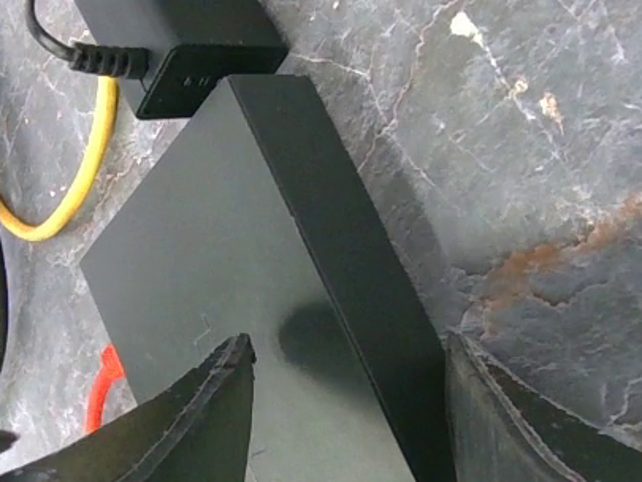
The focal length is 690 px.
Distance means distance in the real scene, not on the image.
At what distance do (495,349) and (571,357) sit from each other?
0.057 feet

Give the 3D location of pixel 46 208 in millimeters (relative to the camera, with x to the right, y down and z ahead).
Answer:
(-114, -13, 292)

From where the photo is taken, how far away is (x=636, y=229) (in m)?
0.118

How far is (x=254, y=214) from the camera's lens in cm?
15.2

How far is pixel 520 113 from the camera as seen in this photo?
13.1 cm

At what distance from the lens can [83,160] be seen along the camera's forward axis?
0.261 m

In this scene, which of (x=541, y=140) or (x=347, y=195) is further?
(x=347, y=195)

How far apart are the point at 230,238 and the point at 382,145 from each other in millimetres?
41

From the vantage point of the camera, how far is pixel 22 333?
338 millimetres

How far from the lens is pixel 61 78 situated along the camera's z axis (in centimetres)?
26.1

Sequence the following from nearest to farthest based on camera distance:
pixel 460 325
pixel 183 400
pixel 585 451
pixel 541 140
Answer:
pixel 585 451
pixel 183 400
pixel 541 140
pixel 460 325

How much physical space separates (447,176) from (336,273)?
0.103 feet

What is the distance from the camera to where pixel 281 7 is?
0.172m

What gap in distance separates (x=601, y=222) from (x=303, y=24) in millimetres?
86

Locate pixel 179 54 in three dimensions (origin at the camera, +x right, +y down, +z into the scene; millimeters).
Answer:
(-30, -40, 152)

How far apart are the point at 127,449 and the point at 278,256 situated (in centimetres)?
6.9

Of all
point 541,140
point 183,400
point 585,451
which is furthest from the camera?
point 541,140

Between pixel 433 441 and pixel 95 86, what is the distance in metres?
0.174

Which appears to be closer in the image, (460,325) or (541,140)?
(541,140)

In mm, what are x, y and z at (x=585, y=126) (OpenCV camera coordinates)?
(48, -21, 122)

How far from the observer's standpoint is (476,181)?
0.461 ft

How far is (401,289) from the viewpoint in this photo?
15.3 cm
